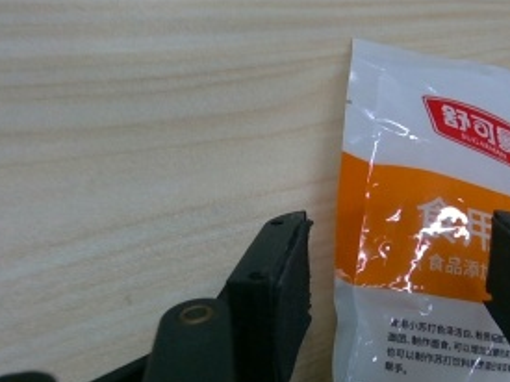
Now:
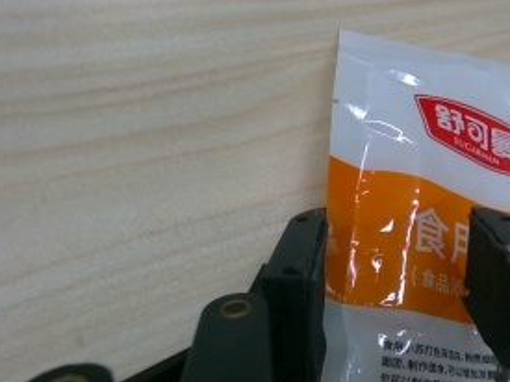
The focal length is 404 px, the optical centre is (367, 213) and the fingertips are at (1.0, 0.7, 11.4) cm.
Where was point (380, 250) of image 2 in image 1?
[388, 237]
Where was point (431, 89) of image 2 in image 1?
[439, 92]
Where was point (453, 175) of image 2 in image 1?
[460, 167]
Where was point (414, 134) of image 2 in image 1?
[422, 132]
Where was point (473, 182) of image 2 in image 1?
[480, 174]
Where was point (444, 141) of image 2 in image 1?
[451, 137]
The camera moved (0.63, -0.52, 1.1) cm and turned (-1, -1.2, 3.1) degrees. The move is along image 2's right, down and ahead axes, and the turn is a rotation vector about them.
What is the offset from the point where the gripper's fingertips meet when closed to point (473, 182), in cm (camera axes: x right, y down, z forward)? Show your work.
In image 1: (480, 174)
Lens distortion: small, but the parallax is too slight for a reliable depth
Depth by eye: about 11.4 cm
Right of the camera = (x - centre x) * depth / focal length = (473 - 367) * 11.4 / 404 = 3.0 cm
Down from the camera = (y - centre y) * depth / focal length = (182 - 213) * 11.4 / 404 = -0.9 cm
From the fingertips = (right, down, depth) - fingertips = (3.0, -0.9, 11.4) - (1.0, 0.7, 11.4) = (2.0, -1.6, 0.0) cm
Between the fingers? maybe
